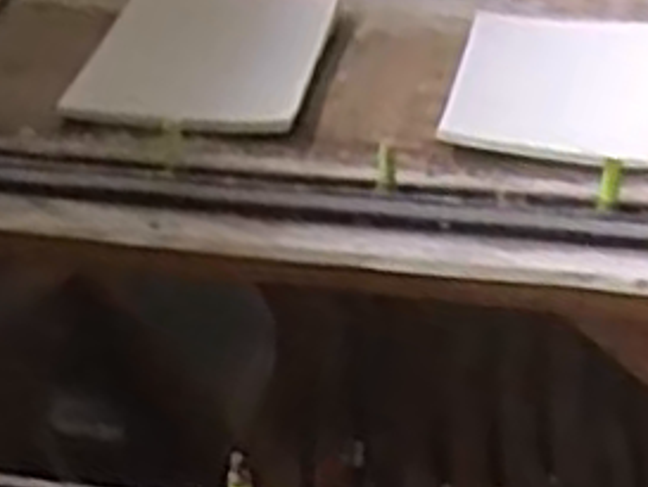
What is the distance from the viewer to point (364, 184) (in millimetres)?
1182

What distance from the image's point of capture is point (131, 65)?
1352mm

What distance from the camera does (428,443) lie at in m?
1.48

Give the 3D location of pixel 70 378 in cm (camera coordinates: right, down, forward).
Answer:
(-33.8, 18.1, 191.1)

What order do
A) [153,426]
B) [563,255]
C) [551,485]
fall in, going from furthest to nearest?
[153,426] > [551,485] > [563,255]

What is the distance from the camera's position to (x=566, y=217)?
112.5 cm

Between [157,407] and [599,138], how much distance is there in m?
0.87

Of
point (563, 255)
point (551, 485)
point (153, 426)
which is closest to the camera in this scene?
point (563, 255)

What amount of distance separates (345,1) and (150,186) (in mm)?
372

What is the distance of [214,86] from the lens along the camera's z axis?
132.1 centimetres

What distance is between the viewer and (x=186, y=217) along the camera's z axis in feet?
3.87

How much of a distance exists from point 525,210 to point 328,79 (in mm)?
285

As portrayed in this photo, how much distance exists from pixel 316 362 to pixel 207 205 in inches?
16.69

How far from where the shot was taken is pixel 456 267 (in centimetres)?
112.6

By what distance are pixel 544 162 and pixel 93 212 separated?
385 mm

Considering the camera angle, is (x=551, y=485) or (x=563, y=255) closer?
(x=563, y=255)

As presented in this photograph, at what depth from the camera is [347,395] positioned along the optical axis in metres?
1.49

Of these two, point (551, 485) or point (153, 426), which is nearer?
point (551, 485)

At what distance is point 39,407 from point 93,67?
0.70m

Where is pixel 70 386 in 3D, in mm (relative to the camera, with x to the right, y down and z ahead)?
(-339, 191, 1916)

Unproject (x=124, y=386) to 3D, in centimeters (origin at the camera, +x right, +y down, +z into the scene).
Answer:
(-26.4, 18.9, 189.7)

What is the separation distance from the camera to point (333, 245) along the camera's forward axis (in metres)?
1.13
